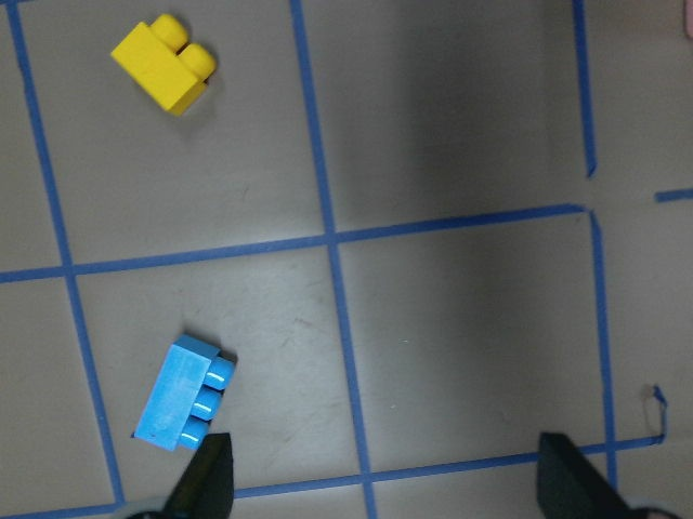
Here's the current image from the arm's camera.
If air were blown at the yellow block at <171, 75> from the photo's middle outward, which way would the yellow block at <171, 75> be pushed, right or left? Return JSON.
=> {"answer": "left"}
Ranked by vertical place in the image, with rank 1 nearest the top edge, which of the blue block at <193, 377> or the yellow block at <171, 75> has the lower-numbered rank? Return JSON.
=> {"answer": "the yellow block"}
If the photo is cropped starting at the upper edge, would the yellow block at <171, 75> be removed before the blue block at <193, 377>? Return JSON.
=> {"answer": "yes"}
